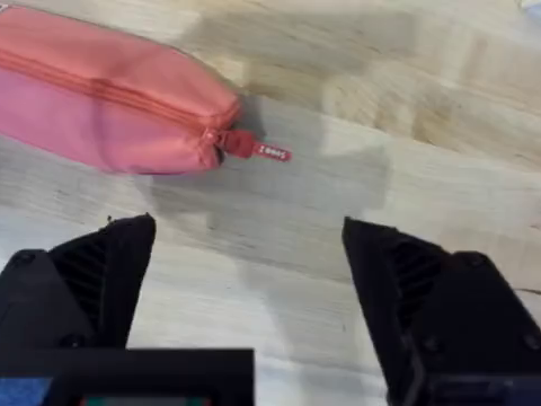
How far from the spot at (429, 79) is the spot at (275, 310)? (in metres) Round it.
0.23 metres
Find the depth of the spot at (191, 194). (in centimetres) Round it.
33 centimetres
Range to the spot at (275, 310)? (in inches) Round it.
15 inches
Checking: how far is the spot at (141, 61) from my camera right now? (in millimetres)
261 millimetres
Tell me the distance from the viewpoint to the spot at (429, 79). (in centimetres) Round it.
33 centimetres
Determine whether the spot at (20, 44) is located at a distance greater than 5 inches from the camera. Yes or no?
Yes
